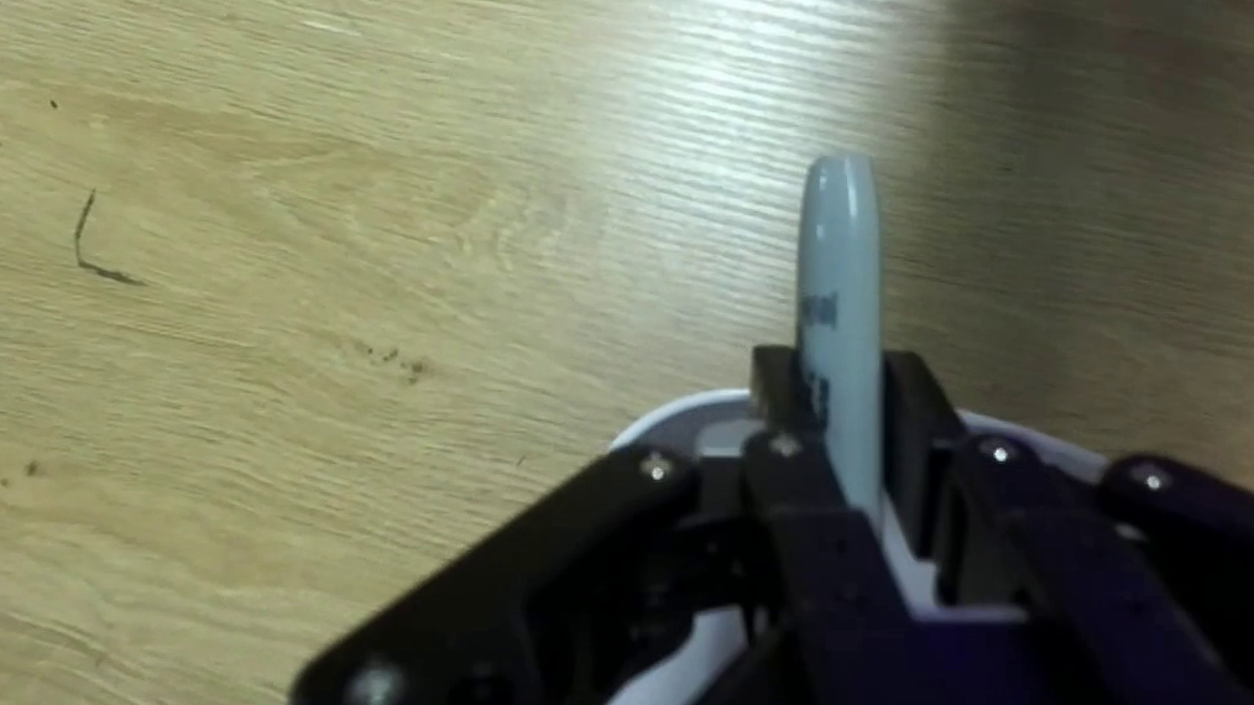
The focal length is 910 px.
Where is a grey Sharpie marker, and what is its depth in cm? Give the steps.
Location: (839, 226)
Edges: (796, 343), (879, 342)
Size in the image = √((879 − 796)² + (343 − 342)²) = 83 px
Physical size ≈ 1.4 cm
Depth = focal length × physical size ÷ size in the image = 910 × 1.4 ÷ 83 = 15.3 cm
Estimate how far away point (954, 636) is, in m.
0.093
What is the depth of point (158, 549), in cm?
30.7
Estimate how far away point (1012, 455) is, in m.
0.126
